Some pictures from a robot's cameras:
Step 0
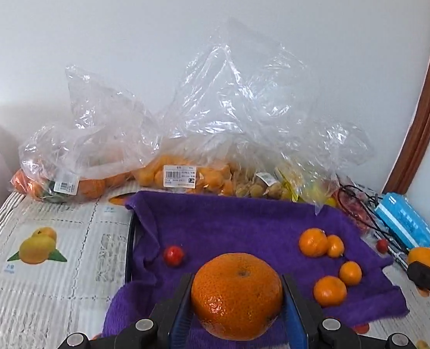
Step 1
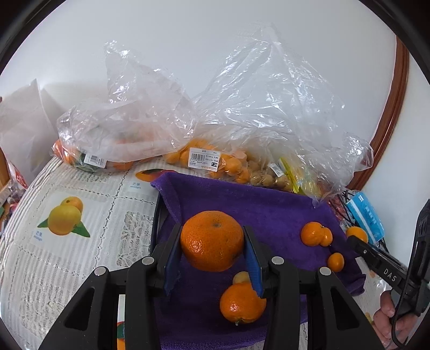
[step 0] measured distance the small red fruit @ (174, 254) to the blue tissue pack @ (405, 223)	17.8 inches
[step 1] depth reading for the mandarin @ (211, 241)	3.7 inches
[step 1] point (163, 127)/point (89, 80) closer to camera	Point (163, 127)
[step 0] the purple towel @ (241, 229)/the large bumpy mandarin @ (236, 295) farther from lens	The purple towel
